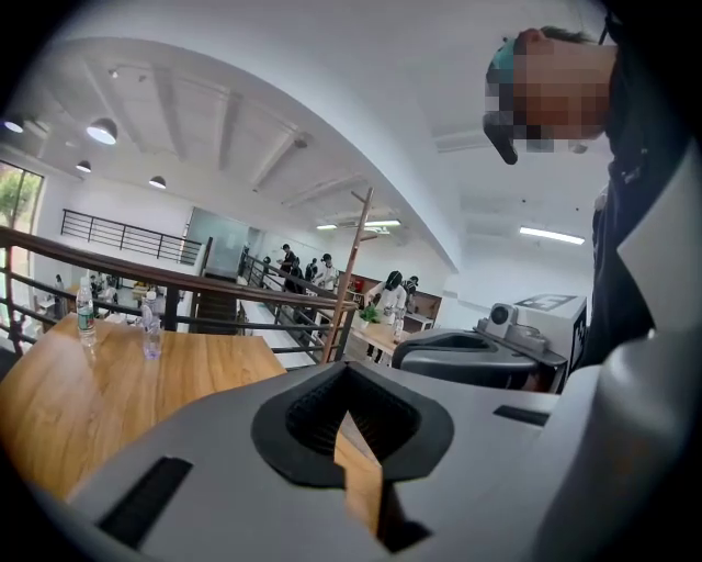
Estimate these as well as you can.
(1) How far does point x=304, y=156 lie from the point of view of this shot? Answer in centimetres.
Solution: That's 297.0 cm.
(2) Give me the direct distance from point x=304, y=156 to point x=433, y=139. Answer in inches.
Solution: That's roughly 100.6 in.
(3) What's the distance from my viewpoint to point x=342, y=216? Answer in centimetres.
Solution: Roughly 506.8 cm.
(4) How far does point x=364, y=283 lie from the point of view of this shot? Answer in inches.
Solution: That's 218.1 in.
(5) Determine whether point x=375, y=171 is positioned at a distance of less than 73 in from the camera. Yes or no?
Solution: Yes
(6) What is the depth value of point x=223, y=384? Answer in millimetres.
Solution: The camera is 404 mm from point x=223, y=384.
